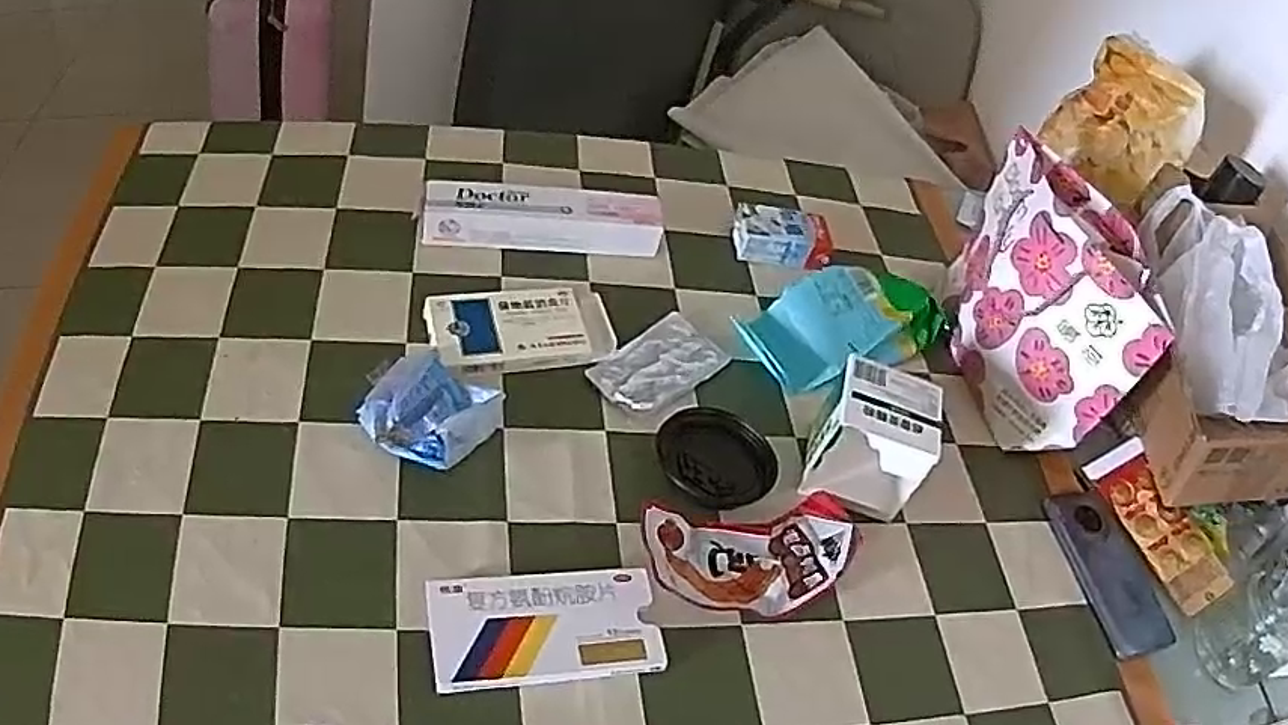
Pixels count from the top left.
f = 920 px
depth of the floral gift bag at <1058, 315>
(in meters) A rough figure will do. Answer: 0.74 m
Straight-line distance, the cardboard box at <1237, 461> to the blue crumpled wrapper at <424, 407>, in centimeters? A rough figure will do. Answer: 67 cm
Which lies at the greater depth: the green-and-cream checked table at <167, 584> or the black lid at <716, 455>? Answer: the black lid
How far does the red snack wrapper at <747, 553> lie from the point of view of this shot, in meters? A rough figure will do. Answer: 0.65 m
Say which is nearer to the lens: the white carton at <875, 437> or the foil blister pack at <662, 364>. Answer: the white carton
